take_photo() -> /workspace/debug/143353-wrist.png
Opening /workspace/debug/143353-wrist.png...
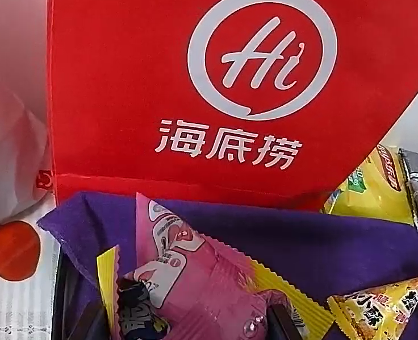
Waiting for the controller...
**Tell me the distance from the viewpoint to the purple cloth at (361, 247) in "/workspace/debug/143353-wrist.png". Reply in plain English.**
From where the picture was taken, the purple cloth at (361, 247) in "/workspace/debug/143353-wrist.png" is about 0.300 metres away.

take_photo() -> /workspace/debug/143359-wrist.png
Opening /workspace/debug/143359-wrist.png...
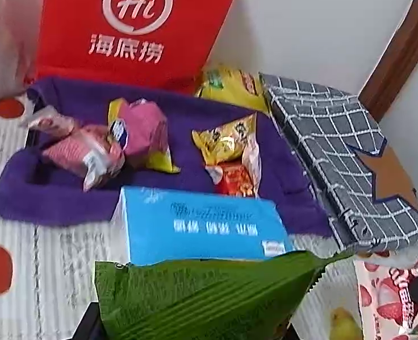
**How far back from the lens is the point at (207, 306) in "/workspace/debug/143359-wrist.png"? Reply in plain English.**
Seen from the camera, the point at (207, 306) in "/workspace/debug/143359-wrist.png" lies at a depth of 0.083 metres.

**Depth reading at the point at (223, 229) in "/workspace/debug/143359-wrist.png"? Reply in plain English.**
From the lens, the point at (223, 229) in "/workspace/debug/143359-wrist.png" is about 0.291 metres away.

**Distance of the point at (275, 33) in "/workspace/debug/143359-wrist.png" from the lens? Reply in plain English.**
The camera sees the point at (275, 33) in "/workspace/debug/143359-wrist.png" at a depth of 0.599 metres.

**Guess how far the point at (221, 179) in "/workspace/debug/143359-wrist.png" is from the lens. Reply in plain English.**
By my estimate, the point at (221, 179) in "/workspace/debug/143359-wrist.png" is 0.405 metres from the camera.

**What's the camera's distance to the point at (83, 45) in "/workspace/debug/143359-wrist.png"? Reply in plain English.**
The distance from the camera to the point at (83, 45) in "/workspace/debug/143359-wrist.png" is 0.406 metres.

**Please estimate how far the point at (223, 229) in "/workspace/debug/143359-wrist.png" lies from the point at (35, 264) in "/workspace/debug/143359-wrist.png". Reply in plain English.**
The Euclidean distance from the point at (223, 229) in "/workspace/debug/143359-wrist.png" to the point at (35, 264) in "/workspace/debug/143359-wrist.png" measures 0.165 metres.

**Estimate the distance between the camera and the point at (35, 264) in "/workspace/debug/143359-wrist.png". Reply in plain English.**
The z-distance from the camera to the point at (35, 264) in "/workspace/debug/143359-wrist.png" is 0.265 metres.

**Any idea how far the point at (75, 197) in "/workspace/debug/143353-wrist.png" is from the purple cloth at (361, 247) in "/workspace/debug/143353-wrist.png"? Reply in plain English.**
The actual distance between the point at (75, 197) in "/workspace/debug/143353-wrist.png" and the purple cloth at (361, 247) in "/workspace/debug/143353-wrist.png" is close to 0.251 metres.

